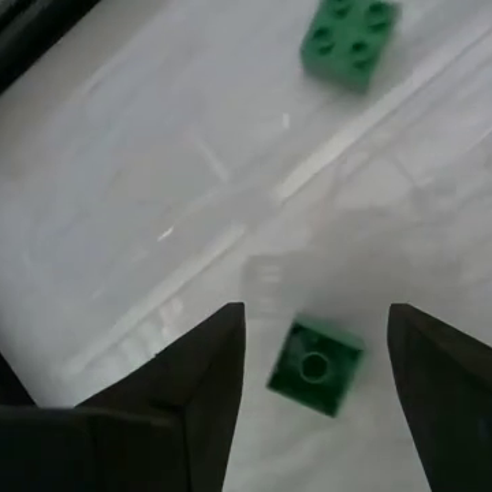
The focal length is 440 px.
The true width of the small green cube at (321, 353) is 32 millimetres.
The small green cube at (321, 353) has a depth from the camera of 187 millimetres.
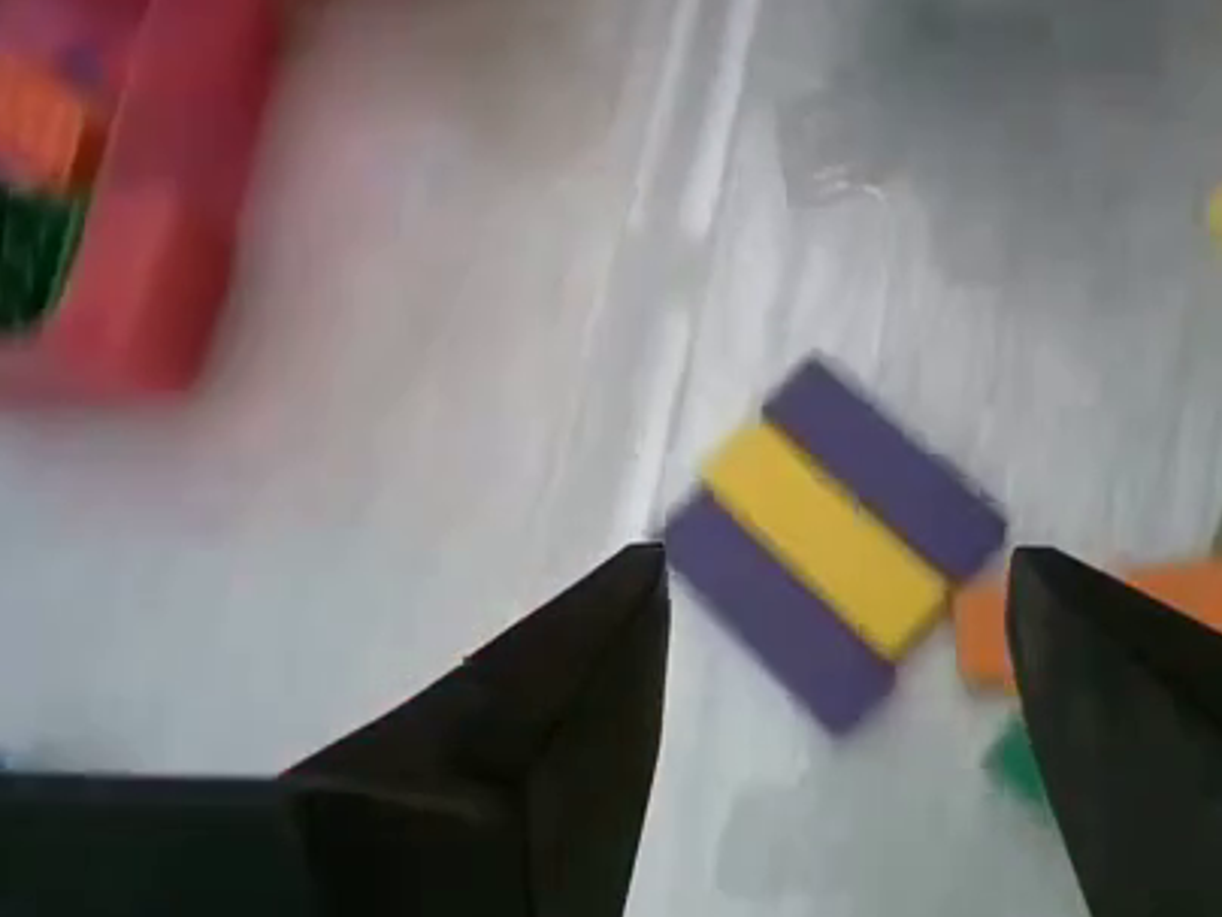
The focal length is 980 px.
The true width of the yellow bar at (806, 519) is 26 millimetres.
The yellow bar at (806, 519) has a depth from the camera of 275 millimetres.
